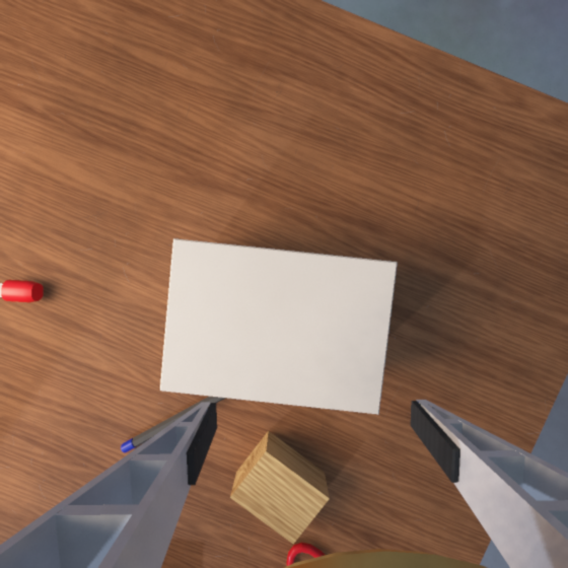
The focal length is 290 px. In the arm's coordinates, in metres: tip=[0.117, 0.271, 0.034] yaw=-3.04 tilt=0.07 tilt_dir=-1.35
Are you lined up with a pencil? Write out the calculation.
Pencil: pixel (159, 426)
Spot straight below the gripper: (303, 360)
Gap right in the image ≈ -0.119 m
Gap up in the image ≈ -0.077 m
Image right, in the arm's axes = (cos(yaw), sin(yaw)) = (cos(-3.04), sin(-3.04)) = (-0.995, -0.101)
Image up, in the arm's axes = (-sin(yaw), cos(yaw)) = (0.101, -0.995)
Move = gap right · image right + gap up · image up = -0.119 · (-0.995, -0.101) + (-0.077) · (0.101, -0.995) = (0.111, 0.089) m
Target = tip + move = (0.117, 0.271) + (0.111, 0.089) = (0.228, 0.360) m
Distance to move = √(0.111² + 0.089²) = 0.142 m
Lined up (within 0.02 m)? 0.142 ≥ 0.02, so no
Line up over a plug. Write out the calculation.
Plug: pixel (21, 291)
Spot straight below the gripper: (303, 360)
Gap right in the image ≈ -0.227 m
Gap up in the image ≈ 0.039 m
Image right, in the arm's axes = (cos(yaw), sin(yaw)) = (cos(-3.04), sin(-3.04)) = (-0.995, -0.101)
Image up, in the arm's axes = (-sin(yaw), cos(yaw)) = (0.101, -0.995)
Move = gap right · image right + gap up · image up = -0.227 · (-0.995, -0.101) + 0.039 · (0.101, -0.995) = (0.230, -0.016) m
Target = tip + move = (0.117, 0.271) + (0.230, -0.016) = (0.347, 0.255) m
Distance to move = √(0.230² + (-0.016)²) = 0.231 m
Already lined up (within 0.02 m)? 0.231 ≥ 0.02, so no
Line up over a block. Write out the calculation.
Block: pixel (280, 487)
Spot straight below the gripper: (303, 360)
Gap right in the image ≈ -0.017 m
Gap up in the image ≈ -0.114 m
Image right, in the arm's axes = (cos(yaw), sin(yaw)) = (cos(-3.04), sin(-3.04)) = (-0.995, -0.101)
Image up, in the arm's axes = (-sin(yaw), cos(yaw)) = (0.101, -0.995)
Move = gap right · image right + gap up · image up = -0.017 · (-0.995, -0.101) + (-0.114) · (0.101, -0.995) = (0.005, 0.115) m
Target = tip + move = (0.117, 0.271) + (0.005, 0.115) = (0.122, 0.386) m
Distance to move = √(0.005² + 0.115²) = 0.115 m
Already lined up (within 0.02 m)? 0.115 ≥ 0.02, so no
